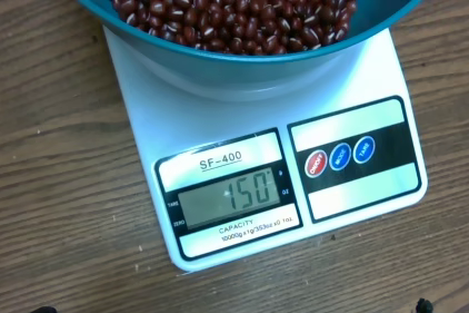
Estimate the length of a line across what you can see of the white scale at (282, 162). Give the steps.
Actual size ≈ 15.2 cm
Opposite edges: (140, 153), (404, 79)
Size in the image = √((404 - 140)² + (153 - 79)²) = 274 px
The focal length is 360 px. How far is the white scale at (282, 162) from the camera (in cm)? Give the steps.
Depth = focal length × actual size / size in the image = 360 × 15.2 / 274 = 20.0 cm
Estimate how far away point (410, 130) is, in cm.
20.3
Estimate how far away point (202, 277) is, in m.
0.208
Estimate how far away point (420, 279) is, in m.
0.220
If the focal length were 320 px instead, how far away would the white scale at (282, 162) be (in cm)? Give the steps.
Depth = focal length × actual size / size in the image = 320 × 15.2 / 274 = 17.8 cm
